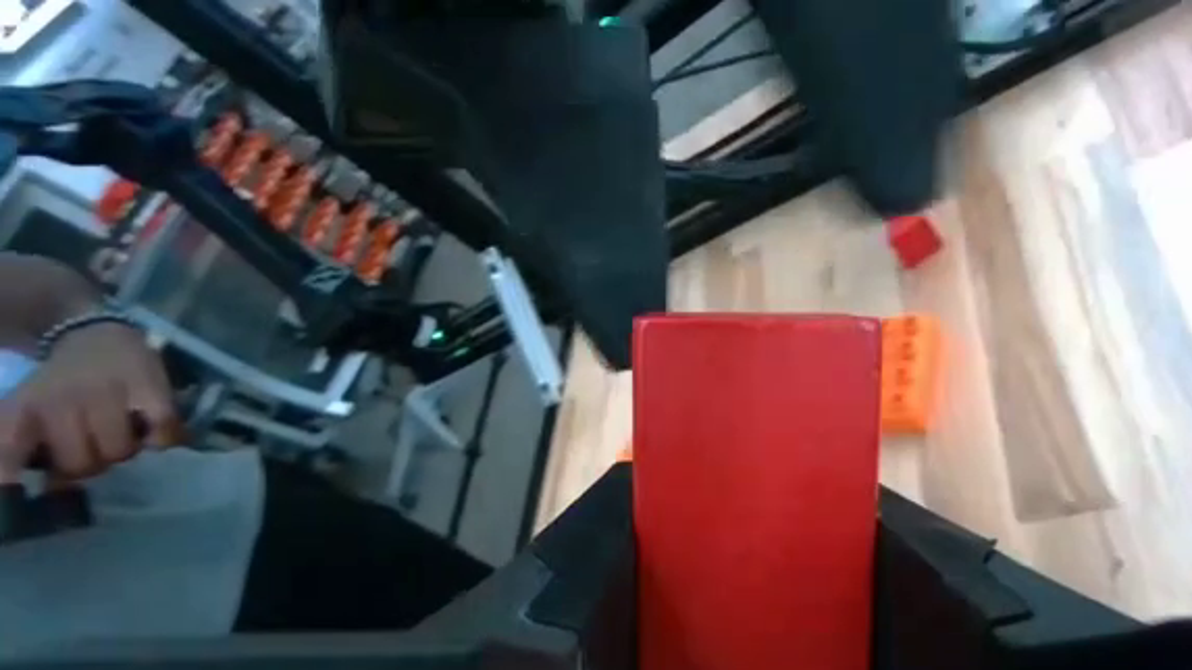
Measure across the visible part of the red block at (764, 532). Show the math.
Actual size ~ 2.9 cm
Endpoints: (637, 532), (874, 532)
Size in pixels = 874 - 637 = 237 px
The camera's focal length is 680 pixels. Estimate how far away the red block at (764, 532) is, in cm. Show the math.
Distance from the camera = focal length * actual size / size in pixels = 680 * 2.9 / 237 = 8.3 cm
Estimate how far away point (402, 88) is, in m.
0.125
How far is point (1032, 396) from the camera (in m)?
0.335
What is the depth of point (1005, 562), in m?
0.072
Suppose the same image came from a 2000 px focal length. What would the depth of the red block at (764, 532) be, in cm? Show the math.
Distance from the camera = focal length * actual size / size in pixels = 2000 * 2.9 / 237 = 24.5 cm
